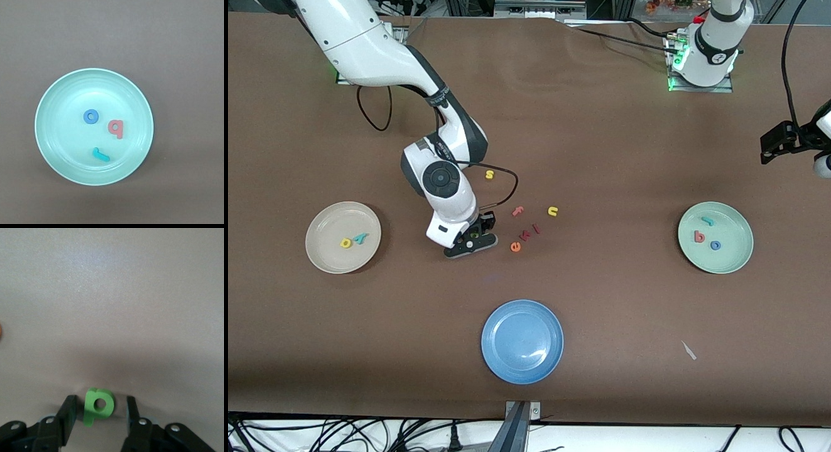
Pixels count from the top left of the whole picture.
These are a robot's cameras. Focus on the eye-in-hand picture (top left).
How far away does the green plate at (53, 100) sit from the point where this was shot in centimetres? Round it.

54cm

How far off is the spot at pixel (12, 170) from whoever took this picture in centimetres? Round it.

57cm

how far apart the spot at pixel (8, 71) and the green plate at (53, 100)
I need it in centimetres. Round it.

9cm

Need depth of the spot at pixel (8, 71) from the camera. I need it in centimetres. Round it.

55cm

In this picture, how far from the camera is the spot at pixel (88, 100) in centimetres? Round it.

55cm

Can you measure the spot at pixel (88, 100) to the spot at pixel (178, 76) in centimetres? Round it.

16cm

